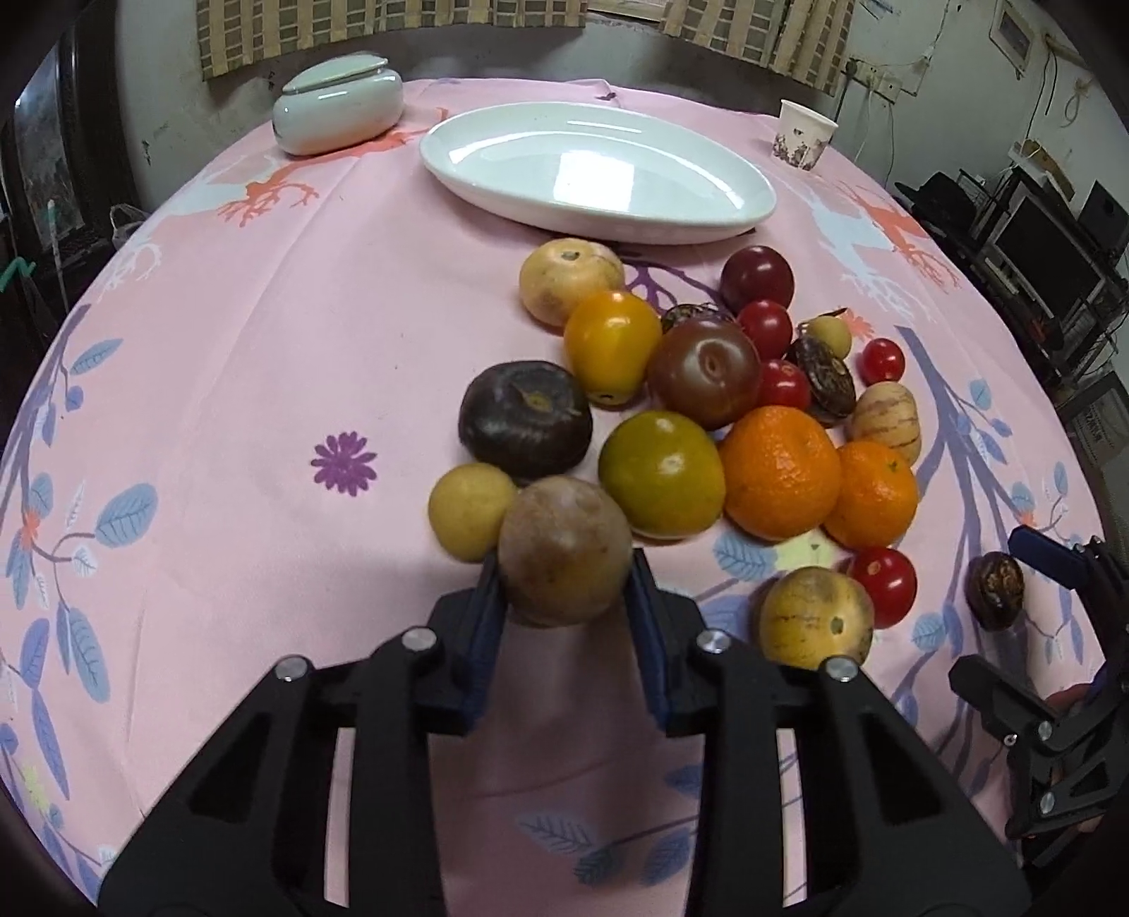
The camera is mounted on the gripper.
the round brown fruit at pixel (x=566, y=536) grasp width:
3cm
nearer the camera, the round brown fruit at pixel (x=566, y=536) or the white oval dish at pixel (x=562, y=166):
the round brown fruit
